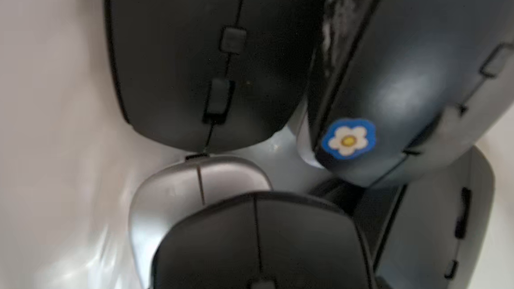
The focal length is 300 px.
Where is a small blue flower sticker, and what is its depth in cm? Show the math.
Pixel: (351, 136)
Edges: (322, 139), (375, 139)
Span in the image = 375 - 322 = 53 px
Actual span ≈ 1.3 cm
Distance = focal length · actual span / span in the image = 300 · 1.3 / 53 = 7.4 cm
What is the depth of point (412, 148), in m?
0.074
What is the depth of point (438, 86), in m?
0.062
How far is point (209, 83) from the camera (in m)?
0.076
